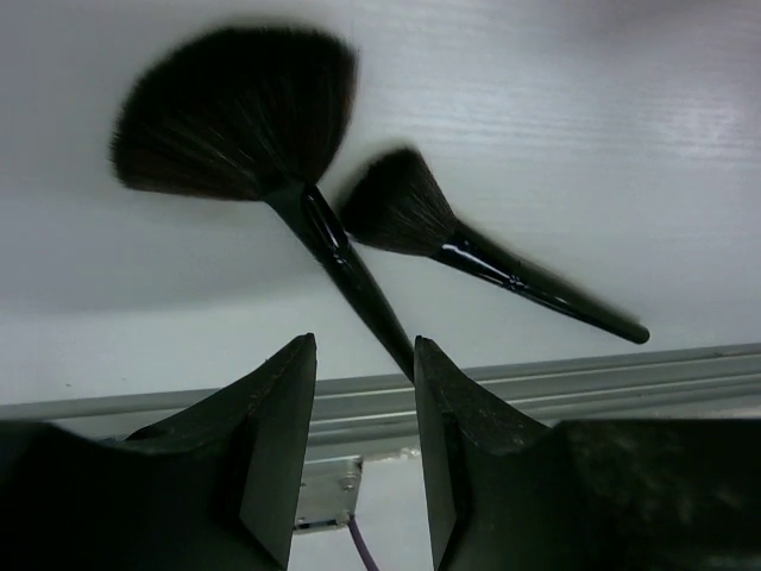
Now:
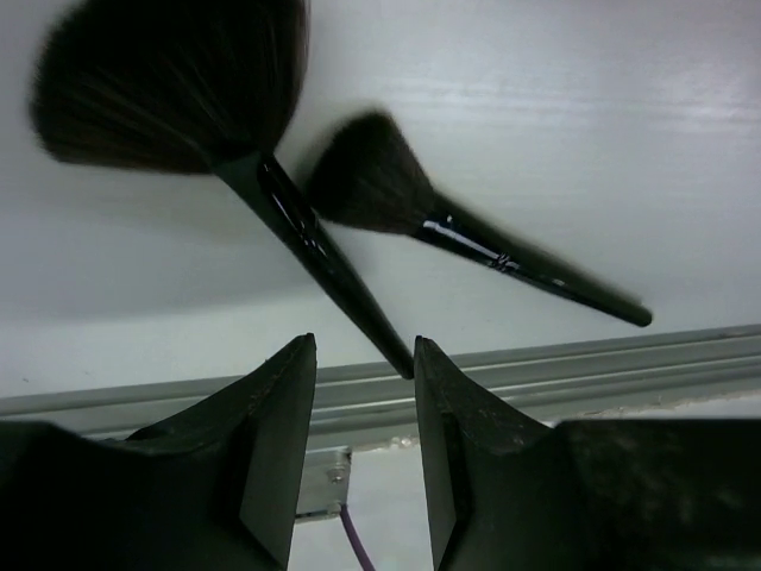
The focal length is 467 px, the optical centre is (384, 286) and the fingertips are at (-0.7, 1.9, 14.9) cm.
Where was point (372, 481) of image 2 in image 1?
[382, 490]
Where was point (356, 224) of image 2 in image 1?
[383, 245]
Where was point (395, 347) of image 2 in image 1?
[409, 357]
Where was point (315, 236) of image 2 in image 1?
[347, 255]
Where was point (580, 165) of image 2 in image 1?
[585, 197]
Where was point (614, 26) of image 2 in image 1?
[614, 78]
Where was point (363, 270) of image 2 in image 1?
[386, 287]
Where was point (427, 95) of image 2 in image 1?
[452, 134]
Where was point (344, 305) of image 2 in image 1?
[367, 318]
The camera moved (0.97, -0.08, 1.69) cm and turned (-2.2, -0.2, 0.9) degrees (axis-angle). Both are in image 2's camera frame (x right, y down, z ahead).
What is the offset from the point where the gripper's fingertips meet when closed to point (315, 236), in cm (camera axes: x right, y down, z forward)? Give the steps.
Match in image 1: (347, 255)
Lens distortion: small
Without the rotation = (347, 255) rotated by (2.2, 0.2, -0.9) degrees = (348, 238)
Disparity in x = 348 − 315 = 33 px
Pixels from centre = 348 − 384 = -36 px
Depth = (focal length × move right − pixels from centre × move ahead) ÷ disparity = (467 × 0.97 − (-36) × 1.69) ÷ 33 = (452.99 − (-60.84)) ÷ 33 = 513.83 ÷ 33 = 15.6 cm
Right of the camera = (x − centre x) × depth ÷ focal length = (315 − 384) × 15.6 ÷ 467 = -2.3 cm
Down from the camera = (y − centre y) × depth ÷ focal length = (236 − 286) × 15.6 ÷ 467 = -1.7 cm
From the fingertips = (right, down, depth) − fingertips = (-2.3, -1.7, 15.6) − (-0.7, 1.9, 14.9) = (-1.6, -3.6, 0.7) cm
Between the fingers? no
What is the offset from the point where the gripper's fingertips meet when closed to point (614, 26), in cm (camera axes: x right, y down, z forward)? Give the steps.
Match in image 1: (614, 78)
Lens distortion: small
Without the rotation = (614, 78) rotated by (2.2, 0.2, -0.9) degrees = (617, 52)
Disparity in y = 52 − 26 = 26 px
Pixels from centre = 52 − 286 = -234 px
Depth = (focal length × move down − pixels from centre × move ahead) ÷ disparity = (467 × (-0.08) − (-234) × 1.69) ÷ 26 = (-37.36 − (-395.46)) ÷ 26 = 358.1 ÷ 26 = 13.8 cm
Right of the camera ≈ 6.9 cm
Down from the camera ≈ -7.8 cm
From the fingertips = (right, down, depth) − fingertips = (6.9, -7.8, 13.8) − (-0.7, 1.9, 14.9) = (7.6, -9.7, -1.1) cm
Between the fingers? no
